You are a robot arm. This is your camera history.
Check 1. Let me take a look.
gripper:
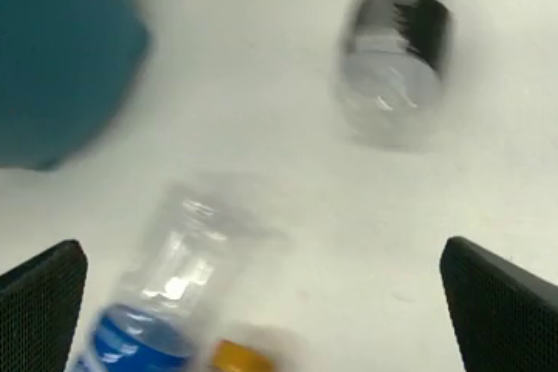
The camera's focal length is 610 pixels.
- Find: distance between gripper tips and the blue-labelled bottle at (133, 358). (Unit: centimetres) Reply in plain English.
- Distance is 24.3 cm.
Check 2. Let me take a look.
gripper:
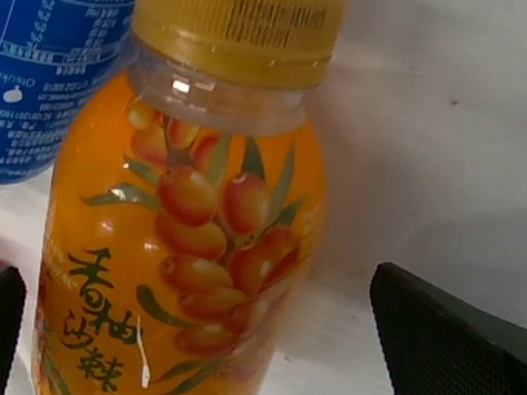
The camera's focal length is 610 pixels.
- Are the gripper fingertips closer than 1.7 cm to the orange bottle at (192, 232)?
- No.
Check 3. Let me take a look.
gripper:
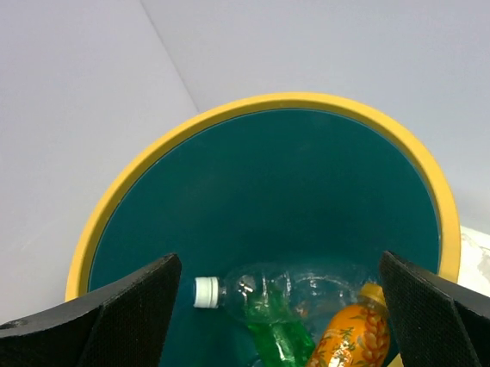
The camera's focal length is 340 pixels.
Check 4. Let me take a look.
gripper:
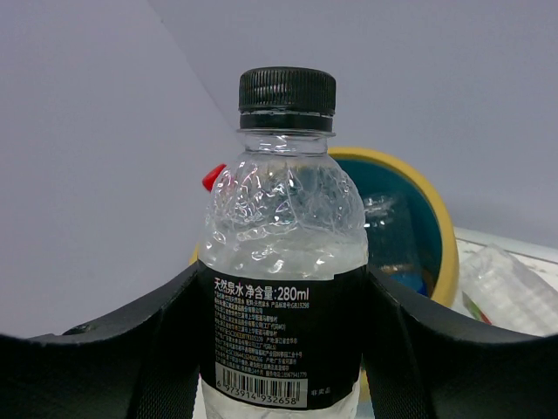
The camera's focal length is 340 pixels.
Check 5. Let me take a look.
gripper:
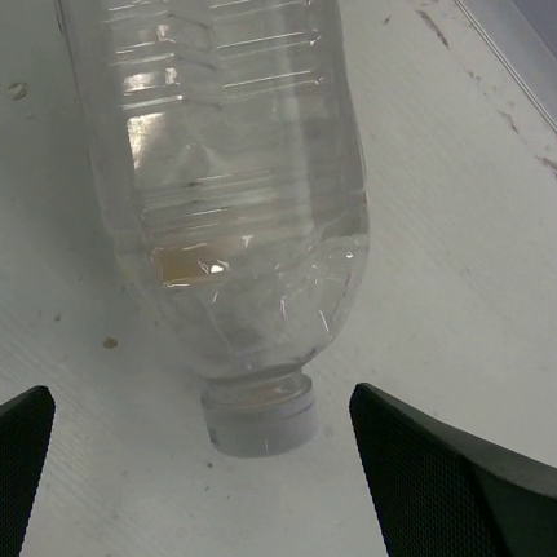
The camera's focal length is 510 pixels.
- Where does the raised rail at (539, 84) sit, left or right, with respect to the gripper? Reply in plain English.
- right
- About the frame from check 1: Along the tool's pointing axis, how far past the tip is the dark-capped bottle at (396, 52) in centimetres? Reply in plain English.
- The dark-capped bottle at (396, 52): 18.7 cm.
